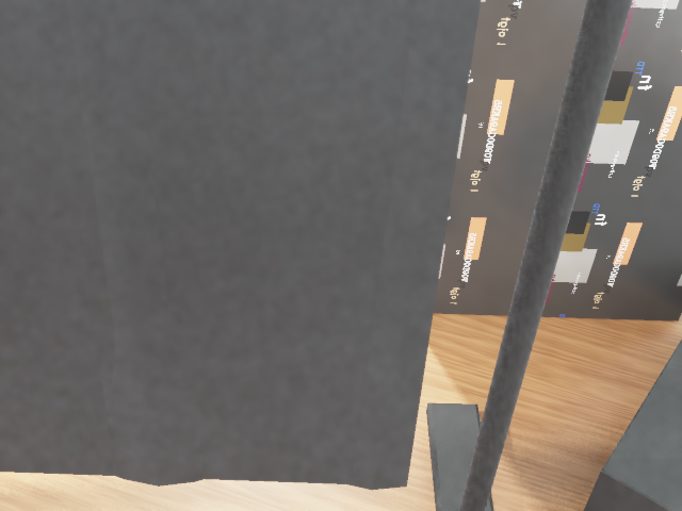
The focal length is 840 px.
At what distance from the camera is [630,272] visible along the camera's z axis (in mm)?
542

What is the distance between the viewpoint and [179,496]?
0.46m

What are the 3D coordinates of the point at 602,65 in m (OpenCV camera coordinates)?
(0.078, -0.057, 0.252)

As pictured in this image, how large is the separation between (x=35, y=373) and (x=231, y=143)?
0.14 meters

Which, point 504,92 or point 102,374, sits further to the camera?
point 504,92

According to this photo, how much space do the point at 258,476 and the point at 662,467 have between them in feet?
0.65

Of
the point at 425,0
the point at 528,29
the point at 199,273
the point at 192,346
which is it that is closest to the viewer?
the point at 425,0

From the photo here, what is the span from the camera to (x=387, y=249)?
292 millimetres

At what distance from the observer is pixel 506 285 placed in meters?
0.55

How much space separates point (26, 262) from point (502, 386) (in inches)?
7.73

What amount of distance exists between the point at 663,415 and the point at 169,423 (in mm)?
254

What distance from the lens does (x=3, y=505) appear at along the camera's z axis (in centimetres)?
45.3

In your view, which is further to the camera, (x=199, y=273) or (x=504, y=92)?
(x=504, y=92)

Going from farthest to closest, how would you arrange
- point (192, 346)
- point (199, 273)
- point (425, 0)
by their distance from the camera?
point (192, 346) → point (199, 273) → point (425, 0)

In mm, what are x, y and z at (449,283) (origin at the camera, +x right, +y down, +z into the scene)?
(71, 18, 550)

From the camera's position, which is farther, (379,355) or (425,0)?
(379,355)

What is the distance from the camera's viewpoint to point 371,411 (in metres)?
0.35

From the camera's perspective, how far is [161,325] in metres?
0.32

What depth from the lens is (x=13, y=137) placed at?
0.860ft

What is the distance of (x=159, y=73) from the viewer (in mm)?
248

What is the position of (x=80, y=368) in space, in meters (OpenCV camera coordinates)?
(-0.103, 0.045, 0.333)

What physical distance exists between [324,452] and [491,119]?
8.22 inches

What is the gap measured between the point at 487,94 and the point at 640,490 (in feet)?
0.71
